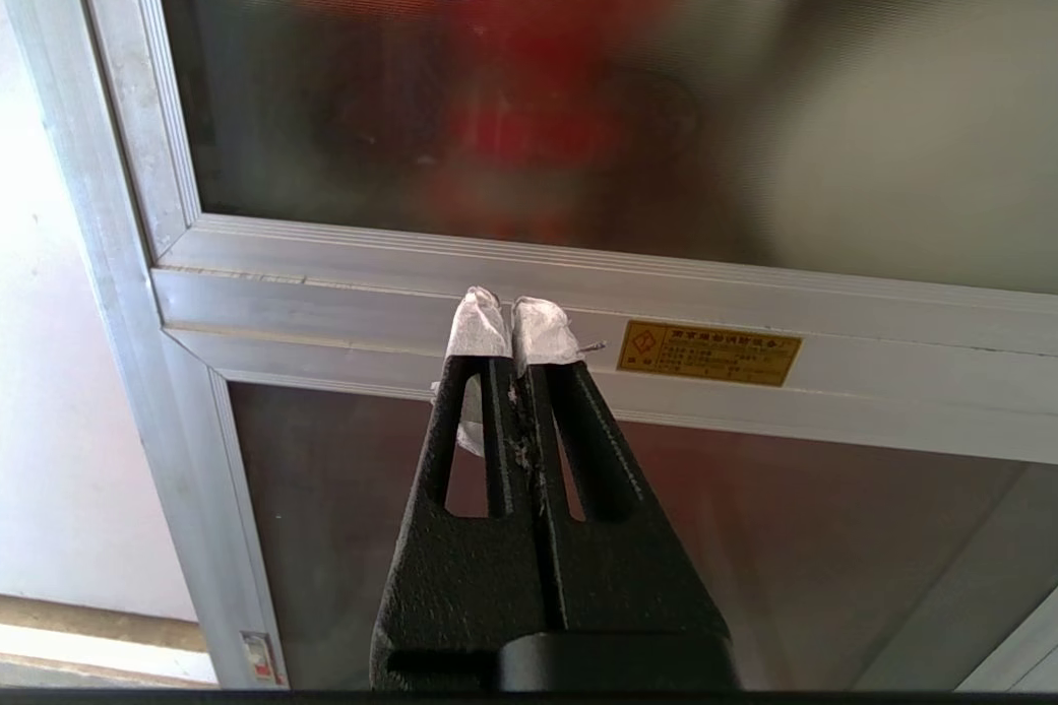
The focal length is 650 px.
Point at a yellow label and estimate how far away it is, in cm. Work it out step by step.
Pixel: (710, 353)
Opposite edges: (622, 344), (792, 362)
Size in pixels = sqrt((792 - 622)^2 + (362 - 344)^2) = 171 px
Real size ≈ 9.2 cm
Depth = focal length * real size / size in pixels = 650 * 9.2 / 171 = 35.0 cm
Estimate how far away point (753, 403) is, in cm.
36.7
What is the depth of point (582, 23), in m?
0.28
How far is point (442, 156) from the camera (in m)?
0.32
